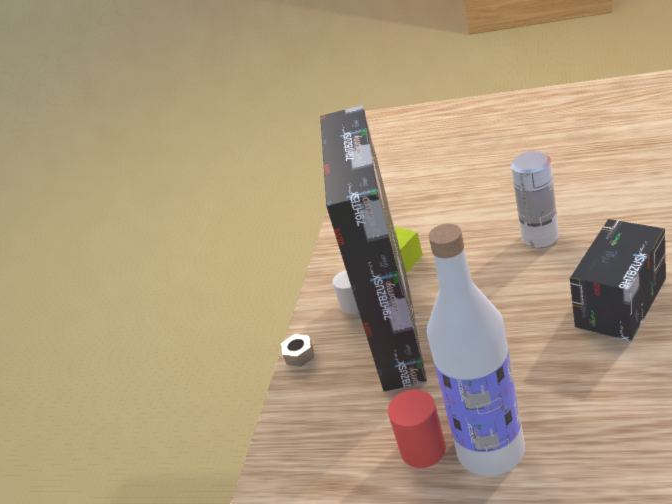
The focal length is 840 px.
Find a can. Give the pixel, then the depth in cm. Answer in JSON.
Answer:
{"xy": [535, 199], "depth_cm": 113.2}

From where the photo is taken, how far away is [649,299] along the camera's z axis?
1030mm

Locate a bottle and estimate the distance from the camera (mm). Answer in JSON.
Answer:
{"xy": [472, 363], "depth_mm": 803}

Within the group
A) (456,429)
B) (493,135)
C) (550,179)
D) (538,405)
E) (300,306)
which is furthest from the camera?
(493,135)

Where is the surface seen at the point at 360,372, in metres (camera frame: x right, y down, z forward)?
(0.032, 0.155, 1.078)

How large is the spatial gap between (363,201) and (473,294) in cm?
16.3

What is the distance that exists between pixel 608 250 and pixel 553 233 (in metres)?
0.157

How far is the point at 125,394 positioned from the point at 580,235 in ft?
4.644

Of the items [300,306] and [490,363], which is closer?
[490,363]

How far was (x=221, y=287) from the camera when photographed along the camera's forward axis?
248.0 cm

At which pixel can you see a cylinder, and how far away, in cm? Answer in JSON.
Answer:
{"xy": [417, 428], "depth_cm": 89.5}

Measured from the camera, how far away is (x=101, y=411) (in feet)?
7.135

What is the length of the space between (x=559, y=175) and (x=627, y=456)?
1.821 feet

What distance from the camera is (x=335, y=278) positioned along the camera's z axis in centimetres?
116.9

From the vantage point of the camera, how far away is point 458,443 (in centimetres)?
89.6

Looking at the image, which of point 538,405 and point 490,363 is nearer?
point 490,363

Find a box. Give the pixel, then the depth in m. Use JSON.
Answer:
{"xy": [618, 279], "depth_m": 0.974}

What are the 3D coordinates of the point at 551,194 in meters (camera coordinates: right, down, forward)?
(0.294, -0.078, 1.138)

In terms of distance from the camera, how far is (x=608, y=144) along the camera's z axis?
1352 millimetres

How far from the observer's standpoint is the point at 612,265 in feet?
3.267

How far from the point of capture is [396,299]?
3.131 feet
